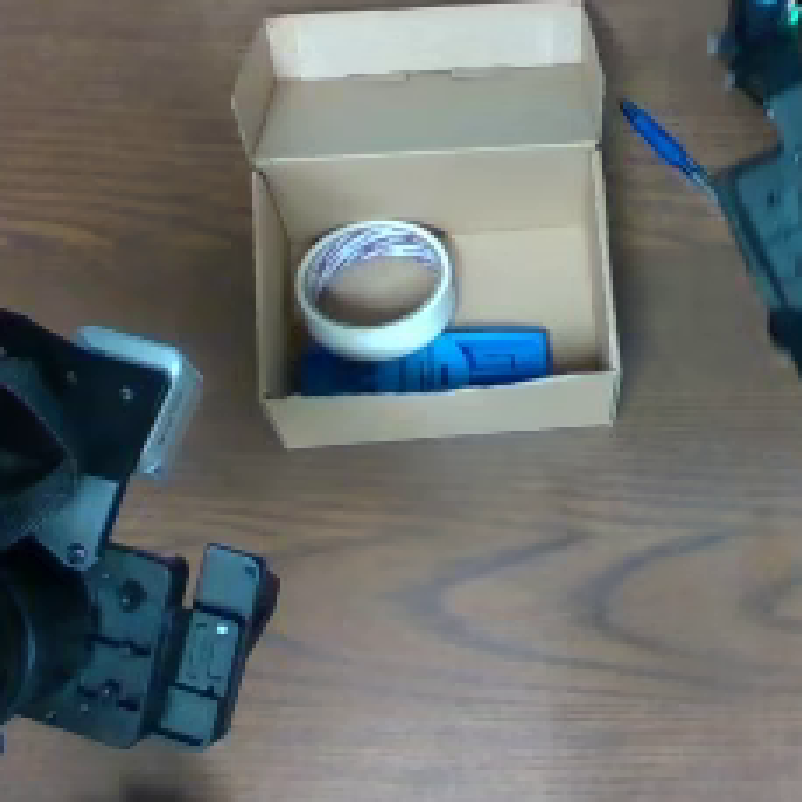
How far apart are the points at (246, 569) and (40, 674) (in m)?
0.075
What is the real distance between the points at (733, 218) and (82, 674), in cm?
33.7
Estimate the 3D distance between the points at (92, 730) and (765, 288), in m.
0.347
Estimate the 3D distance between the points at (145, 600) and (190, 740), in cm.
5.6
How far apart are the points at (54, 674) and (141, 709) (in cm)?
3.2
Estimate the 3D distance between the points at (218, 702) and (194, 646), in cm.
2.0
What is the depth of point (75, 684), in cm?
52.6
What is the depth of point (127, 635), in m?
0.520
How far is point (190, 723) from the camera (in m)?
0.539
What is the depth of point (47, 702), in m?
0.529
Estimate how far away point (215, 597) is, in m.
0.541
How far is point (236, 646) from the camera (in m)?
0.534
